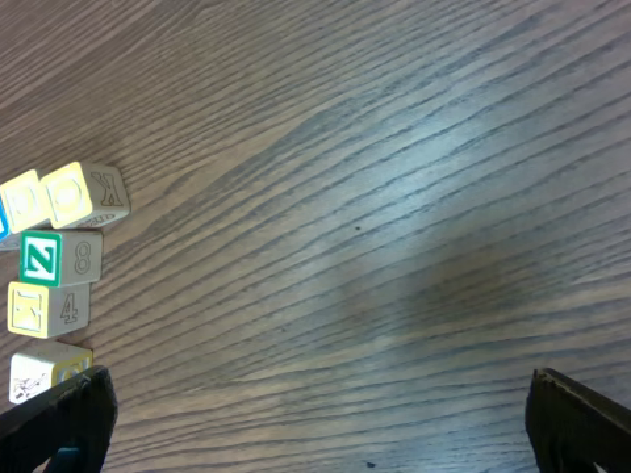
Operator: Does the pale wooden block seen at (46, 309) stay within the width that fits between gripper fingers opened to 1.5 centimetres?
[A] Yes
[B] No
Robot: [B] No
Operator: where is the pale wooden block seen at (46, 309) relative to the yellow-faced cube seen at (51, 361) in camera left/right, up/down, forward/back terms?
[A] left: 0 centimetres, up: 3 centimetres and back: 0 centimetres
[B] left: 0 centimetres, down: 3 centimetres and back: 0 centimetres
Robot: [A] left: 0 centimetres, up: 3 centimetres and back: 0 centimetres
